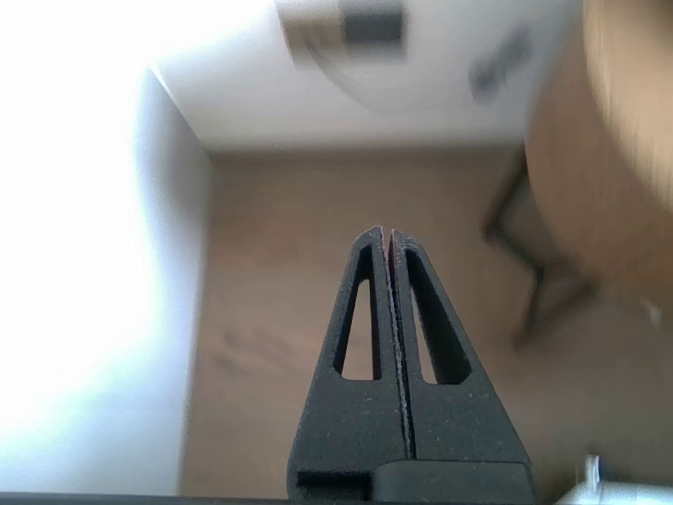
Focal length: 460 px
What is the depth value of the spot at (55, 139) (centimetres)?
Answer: ~53.9 centimetres.
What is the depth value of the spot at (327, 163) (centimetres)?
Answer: ~107.3 centimetres.
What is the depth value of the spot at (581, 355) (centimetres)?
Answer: ~87.2 centimetres.
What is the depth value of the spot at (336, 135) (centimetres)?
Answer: ~97.9 centimetres.
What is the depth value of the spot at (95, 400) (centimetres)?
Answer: ~61.8 centimetres.
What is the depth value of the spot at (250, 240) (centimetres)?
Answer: ~102.7 centimetres.
